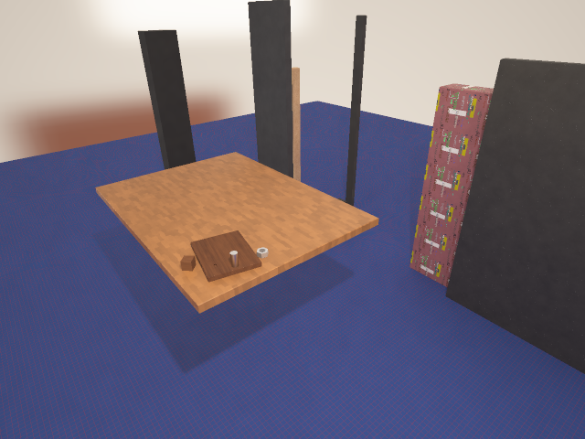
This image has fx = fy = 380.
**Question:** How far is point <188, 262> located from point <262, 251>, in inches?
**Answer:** 8.8 inches

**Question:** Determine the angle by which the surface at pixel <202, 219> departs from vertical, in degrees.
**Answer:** 90°

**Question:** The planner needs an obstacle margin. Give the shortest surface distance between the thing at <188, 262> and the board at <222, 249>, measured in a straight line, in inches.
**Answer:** 0.4 inches

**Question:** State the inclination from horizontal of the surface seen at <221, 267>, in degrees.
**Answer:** 0°

